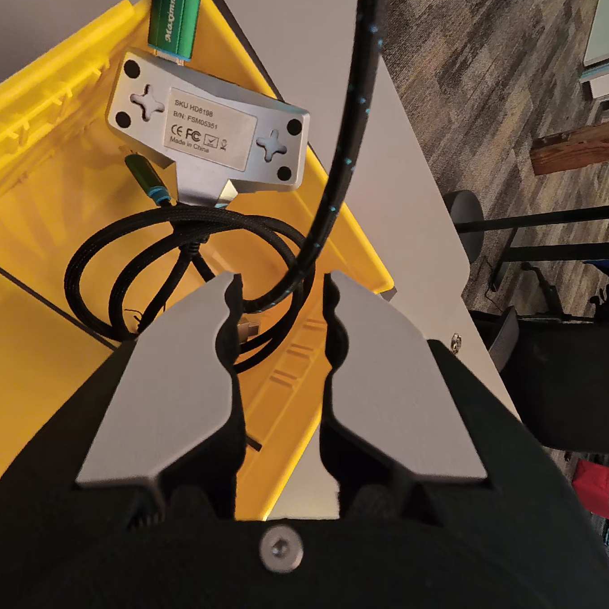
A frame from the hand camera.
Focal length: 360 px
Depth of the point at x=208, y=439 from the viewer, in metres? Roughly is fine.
0.07 m
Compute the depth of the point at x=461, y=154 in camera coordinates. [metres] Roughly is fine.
1.92 m
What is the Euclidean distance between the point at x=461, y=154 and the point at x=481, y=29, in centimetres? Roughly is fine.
71 cm
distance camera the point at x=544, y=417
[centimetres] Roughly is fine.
113 cm
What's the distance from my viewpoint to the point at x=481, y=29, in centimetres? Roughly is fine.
197 cm
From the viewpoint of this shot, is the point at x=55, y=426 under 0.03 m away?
No
